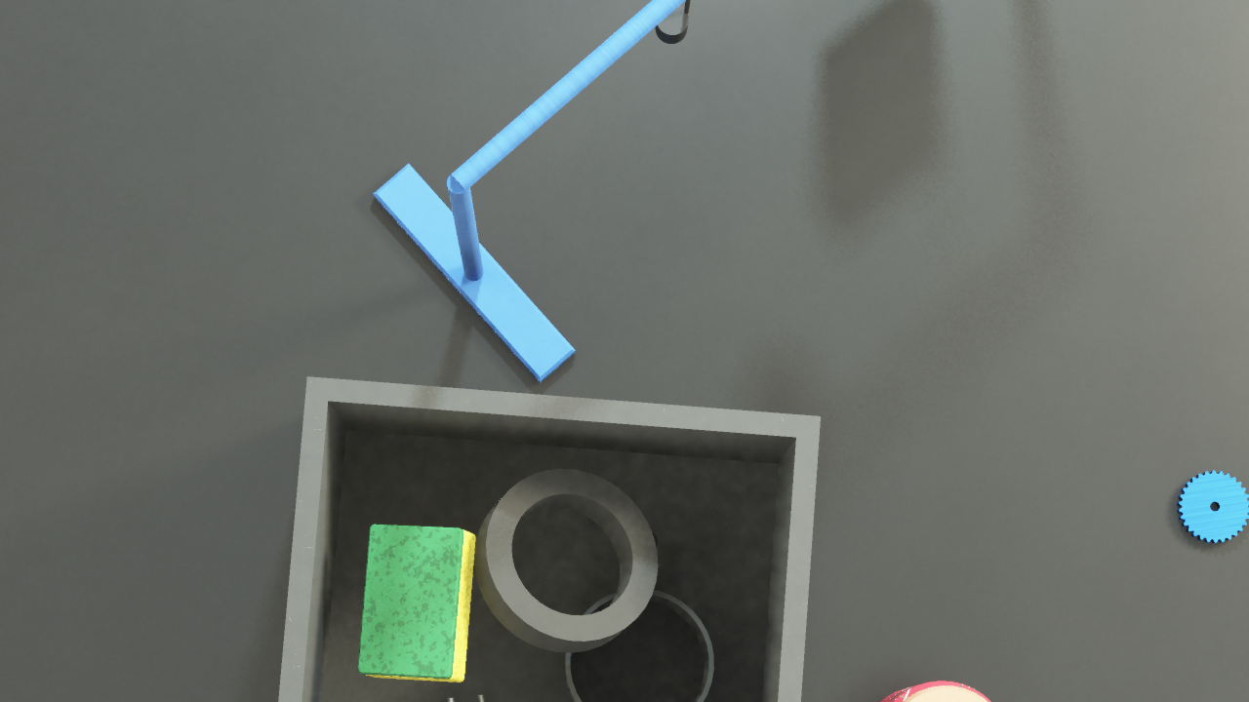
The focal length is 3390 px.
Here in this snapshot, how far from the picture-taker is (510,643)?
212.2cm

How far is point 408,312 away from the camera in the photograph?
7.053ft

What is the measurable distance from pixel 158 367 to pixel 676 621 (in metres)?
0.365

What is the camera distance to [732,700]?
212.0 centimetres

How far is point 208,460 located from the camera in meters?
2.136

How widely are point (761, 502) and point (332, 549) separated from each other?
27.1 centimetres

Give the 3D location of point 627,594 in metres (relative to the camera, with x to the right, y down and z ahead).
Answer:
(0.002, 0.145, 2.019)

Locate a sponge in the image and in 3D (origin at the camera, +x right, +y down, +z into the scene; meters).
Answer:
[417, 603], at (-0.122, 0.149, 1.997)

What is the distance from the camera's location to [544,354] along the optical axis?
7.008 feet

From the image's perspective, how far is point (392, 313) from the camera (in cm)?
215.0

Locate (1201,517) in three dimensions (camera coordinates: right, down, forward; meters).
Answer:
(0.363, 0.105, 2.134)

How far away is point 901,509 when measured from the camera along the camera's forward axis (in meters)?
2.140

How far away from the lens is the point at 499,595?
1.993 meters

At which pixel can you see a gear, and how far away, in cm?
[1201, 510], 213.5 cm

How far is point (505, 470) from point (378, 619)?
173 mm

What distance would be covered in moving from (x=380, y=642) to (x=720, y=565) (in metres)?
0.246
